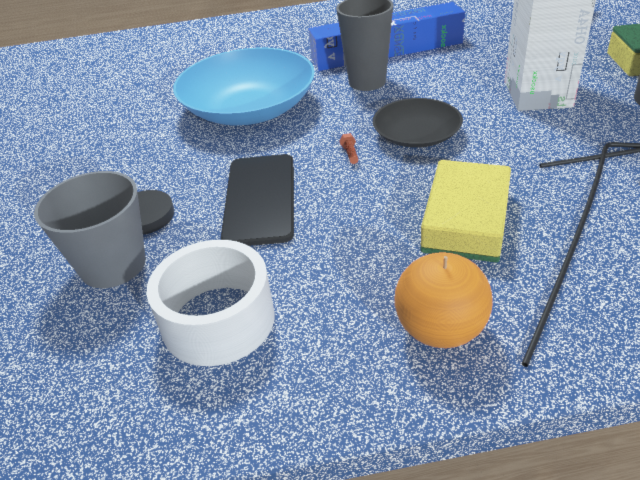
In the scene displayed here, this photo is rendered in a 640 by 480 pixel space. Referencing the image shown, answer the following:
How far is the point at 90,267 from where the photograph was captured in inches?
20.74

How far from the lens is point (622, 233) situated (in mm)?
548

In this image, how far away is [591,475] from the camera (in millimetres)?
1084

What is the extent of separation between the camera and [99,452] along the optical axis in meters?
0.43

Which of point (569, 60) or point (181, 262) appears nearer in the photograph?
point (181, 262)

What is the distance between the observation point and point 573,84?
0.70m

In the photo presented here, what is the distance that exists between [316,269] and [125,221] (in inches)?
6.60

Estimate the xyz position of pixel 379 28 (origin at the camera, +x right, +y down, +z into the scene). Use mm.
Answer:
(71, -251, 731)

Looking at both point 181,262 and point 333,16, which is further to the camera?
point 333,16

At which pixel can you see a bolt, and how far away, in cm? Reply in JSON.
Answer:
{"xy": [349, 147], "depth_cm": 66.9}

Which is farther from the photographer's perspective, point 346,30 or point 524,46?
point 346,30

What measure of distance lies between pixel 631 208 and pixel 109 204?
485 millimetres

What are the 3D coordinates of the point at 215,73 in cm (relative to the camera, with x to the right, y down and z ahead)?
(-13.8, -21.9, 81.1)

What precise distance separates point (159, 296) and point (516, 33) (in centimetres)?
50.6

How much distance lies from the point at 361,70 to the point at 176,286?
39.8 cm

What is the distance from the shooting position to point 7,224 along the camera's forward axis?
2.086 feet

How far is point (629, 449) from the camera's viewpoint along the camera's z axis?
1115 millimetres

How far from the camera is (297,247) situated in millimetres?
571
